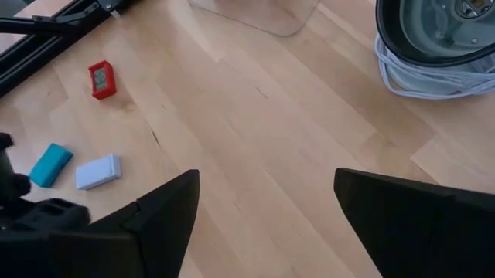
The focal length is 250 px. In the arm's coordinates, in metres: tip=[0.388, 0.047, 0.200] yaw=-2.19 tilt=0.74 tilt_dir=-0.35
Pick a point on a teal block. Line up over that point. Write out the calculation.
Teal block: at (56, 157)
Going straight down, the gripper lands at: (297, 212)
Error right in the image ≈ -0.360 m
Error up in the image ≈ 0.083 m
Image right, in the arm's axes = (cos(yaw), sin(yaw)) = (cos(-2.19), sin(-2.19)) = (-0.580, -0.814)
Image up, in the arm's axes = (-sin(yaw), cos(yaw)) = (0.814, -0.580)
Move = error right · image right + error up · image up = -0.360 · (-0.580, -0.814) + 0.083 · (0.814, -0.580) = (0.276, 0.245) m
Target = tip + move = (0.388, 0.047) + (0.276, 0.245) = (0.664, 0.292) m
Length of the move = √(0.276² + 0.245²) = 0.369 m
Already lined up (within 0.02 m)? 0.369 ≥ 0.02, so no
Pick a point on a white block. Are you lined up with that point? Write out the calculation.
White block: at (98, 172)
Going straight down, the gripper lands at: (297, 212)
Error right in the image ≈ -0.277 m
Error up in the image ≈ 0.057 m
Image right, in the arm's axes = (cos(yaw), sin(yaw)) = (cos(-2.19), sin(-2.19)) = (-0.580, -0.814)
Image up, in the arm's axes = (-sin(yaw), cos(yaw)) = (0.814, -0.580)
Move = error right · image right + error up · image up = -0.277 · (-0.580, -0.814) + 0.057 · (0.814, -0.580) = (0.207, 0.192) m
Target = tip + move = (0.388, 0.047) + (0.207, 0.192) = (0.595, 0.239) m
Length of the move = √(0.207² + 0.192²) = 0.282 m
Lined up (within 0.02 m)? 0.282 ≥ 0.02, so no
